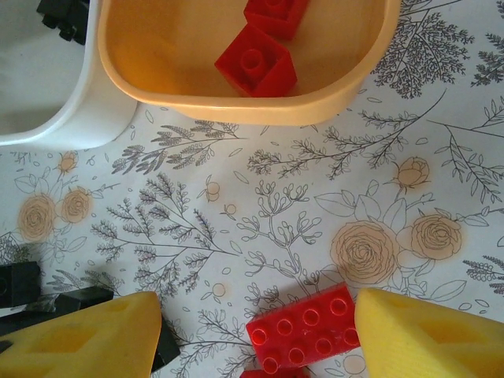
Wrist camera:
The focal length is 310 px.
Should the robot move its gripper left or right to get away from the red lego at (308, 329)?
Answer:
left
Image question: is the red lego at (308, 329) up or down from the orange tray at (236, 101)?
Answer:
down
